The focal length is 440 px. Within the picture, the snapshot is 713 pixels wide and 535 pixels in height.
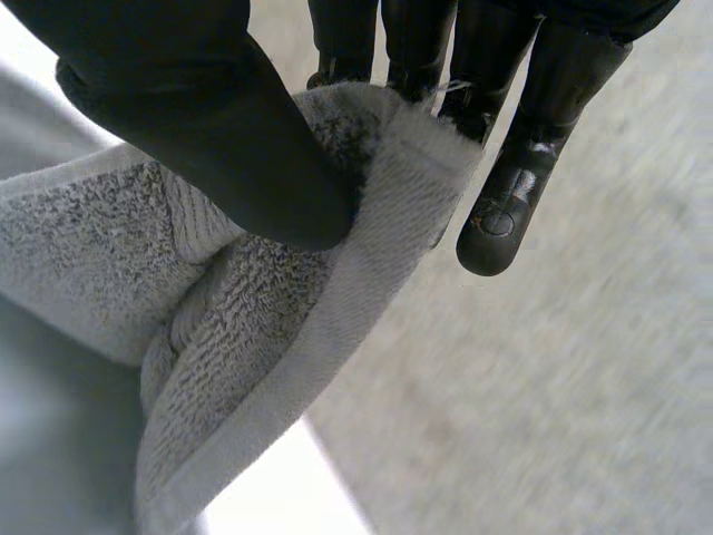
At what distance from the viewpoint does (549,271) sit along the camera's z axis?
0.570m

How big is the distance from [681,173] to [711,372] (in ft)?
0.801

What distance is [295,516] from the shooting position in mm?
480

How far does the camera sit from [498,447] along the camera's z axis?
0.574 m

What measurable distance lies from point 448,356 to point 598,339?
0.189 meters

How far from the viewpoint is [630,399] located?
0.540m

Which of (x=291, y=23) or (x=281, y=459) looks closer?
(x=281, y=459)

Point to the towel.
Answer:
(255, 323)

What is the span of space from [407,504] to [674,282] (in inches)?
17.66

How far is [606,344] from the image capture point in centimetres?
55.0

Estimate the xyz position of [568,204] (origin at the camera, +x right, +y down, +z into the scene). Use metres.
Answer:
(0.281, -0.077, 0.568)

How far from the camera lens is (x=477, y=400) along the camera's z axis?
583 mm

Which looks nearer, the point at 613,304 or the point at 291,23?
the point at 613,304

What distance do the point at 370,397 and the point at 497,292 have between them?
22.7 centimetres

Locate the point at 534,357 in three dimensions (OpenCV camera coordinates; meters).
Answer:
(0.236, 0.122, 0.569)

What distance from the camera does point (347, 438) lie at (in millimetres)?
622

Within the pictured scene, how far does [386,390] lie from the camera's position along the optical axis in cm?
61.3
